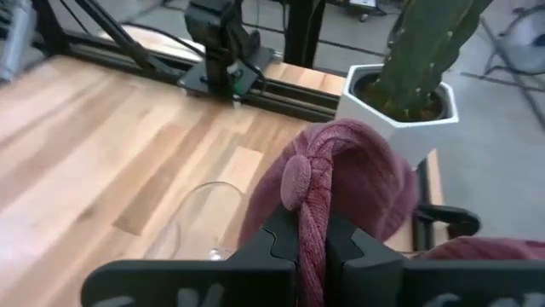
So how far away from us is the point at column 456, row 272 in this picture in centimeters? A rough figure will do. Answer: 4
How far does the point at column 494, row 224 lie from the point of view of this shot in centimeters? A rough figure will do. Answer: 136
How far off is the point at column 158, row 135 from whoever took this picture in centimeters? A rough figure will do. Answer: 44
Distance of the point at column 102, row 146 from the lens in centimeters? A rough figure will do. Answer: 41
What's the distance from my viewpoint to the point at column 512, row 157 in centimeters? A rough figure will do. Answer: 171
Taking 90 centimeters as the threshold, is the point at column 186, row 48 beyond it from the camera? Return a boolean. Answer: False
